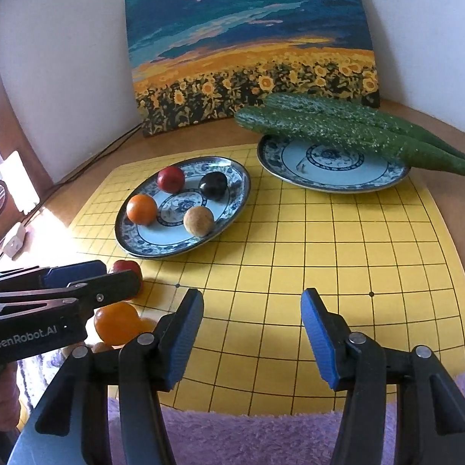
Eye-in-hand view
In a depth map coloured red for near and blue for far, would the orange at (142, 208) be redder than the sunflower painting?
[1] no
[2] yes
[2]

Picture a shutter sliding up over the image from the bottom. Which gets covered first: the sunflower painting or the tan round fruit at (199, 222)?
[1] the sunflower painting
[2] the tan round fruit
[2]

